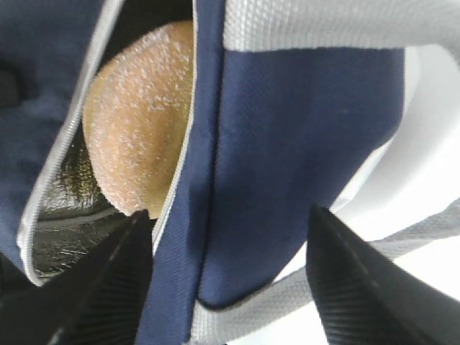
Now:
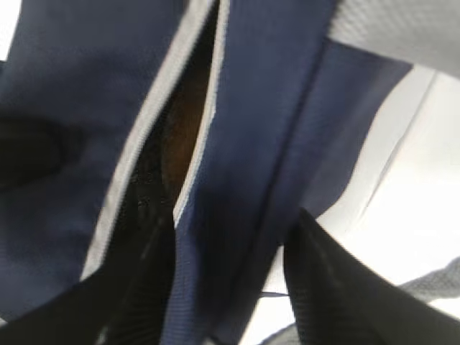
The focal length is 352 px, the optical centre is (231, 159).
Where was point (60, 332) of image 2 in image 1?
on the gripper
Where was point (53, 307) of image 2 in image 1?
on the gripper
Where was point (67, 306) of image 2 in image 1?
on the gripper
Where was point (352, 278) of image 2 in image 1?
on the gripper
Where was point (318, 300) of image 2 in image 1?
on the gripper
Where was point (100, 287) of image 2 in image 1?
on the gripper
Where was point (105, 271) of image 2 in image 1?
on the gripper
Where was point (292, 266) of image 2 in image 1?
on the gripper
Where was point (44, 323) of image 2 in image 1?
on the gripper
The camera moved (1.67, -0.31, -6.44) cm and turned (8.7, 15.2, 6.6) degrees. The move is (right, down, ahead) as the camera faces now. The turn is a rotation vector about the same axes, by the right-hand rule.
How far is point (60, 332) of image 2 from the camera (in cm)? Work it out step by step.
Match in image 1: it moves with the camera, so can't triangulate
Depth by eye ≈ 5.8 cm
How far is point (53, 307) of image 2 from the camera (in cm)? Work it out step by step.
Match in image 1: it moves with the camera, so can't triangulate
Depth by eye ≈ 6.7 cm
